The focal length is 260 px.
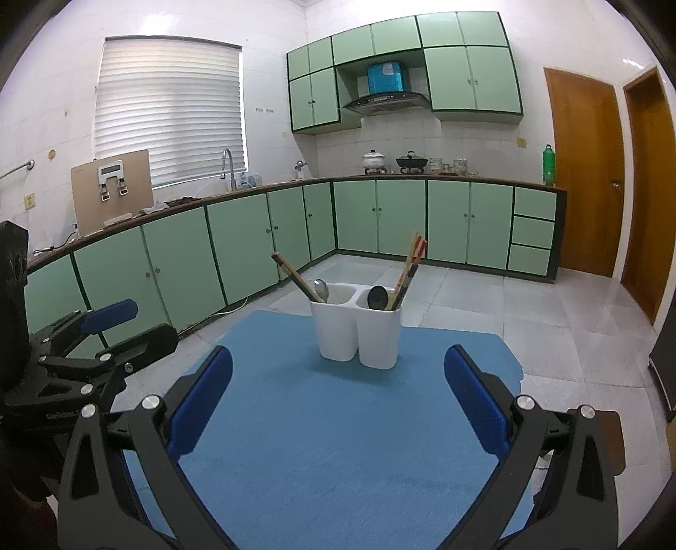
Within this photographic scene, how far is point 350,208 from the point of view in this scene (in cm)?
238.9

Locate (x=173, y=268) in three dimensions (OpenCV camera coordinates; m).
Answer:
(-0.936, -0.052, 1.254)

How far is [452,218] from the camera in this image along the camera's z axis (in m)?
1.903

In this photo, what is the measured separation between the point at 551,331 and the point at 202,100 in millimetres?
3012

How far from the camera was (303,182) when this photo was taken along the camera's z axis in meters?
2.063

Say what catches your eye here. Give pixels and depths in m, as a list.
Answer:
- black ladle [377,297]: 0.420 m
- metal spoon [321,290]: 0.447 m
- white two-compartment utensil holder [362,332]: 0.397 m
- blue mat [338,432]: 0.304 m

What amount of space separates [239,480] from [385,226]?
7.288 ft

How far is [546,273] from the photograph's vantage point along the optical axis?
1.583m

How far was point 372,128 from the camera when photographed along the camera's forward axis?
243.7 centimetres

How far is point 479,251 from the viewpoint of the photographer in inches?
73.81

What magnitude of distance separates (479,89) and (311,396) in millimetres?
2259

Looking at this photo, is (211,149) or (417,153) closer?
(211,149)

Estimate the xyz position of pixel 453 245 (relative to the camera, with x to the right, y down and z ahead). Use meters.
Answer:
(0.948, -0.263, 1.981)

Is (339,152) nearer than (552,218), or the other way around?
(552,218)

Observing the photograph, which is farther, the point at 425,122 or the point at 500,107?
the point at 425,122

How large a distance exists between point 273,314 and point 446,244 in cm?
179.4

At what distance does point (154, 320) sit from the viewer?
118.0 centimetres

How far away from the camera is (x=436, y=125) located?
2.086 metres
